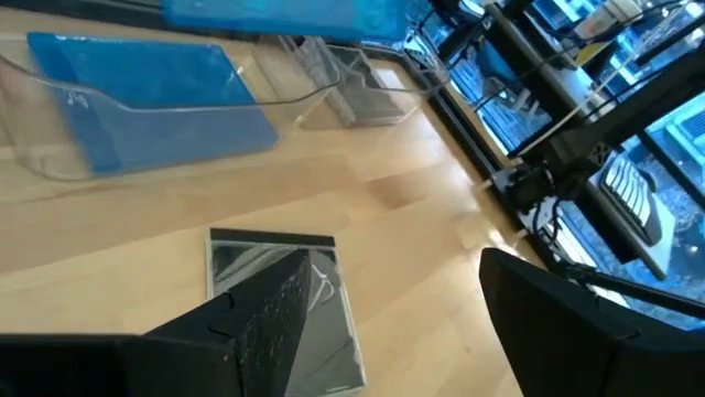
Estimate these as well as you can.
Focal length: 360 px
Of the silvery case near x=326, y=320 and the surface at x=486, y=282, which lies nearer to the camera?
surface at x=486, y=282
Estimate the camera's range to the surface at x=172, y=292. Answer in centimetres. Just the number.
26.2
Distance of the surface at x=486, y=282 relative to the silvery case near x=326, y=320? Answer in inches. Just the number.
9.6
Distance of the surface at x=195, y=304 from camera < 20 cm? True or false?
False.
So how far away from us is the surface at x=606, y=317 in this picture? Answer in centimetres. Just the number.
6.3
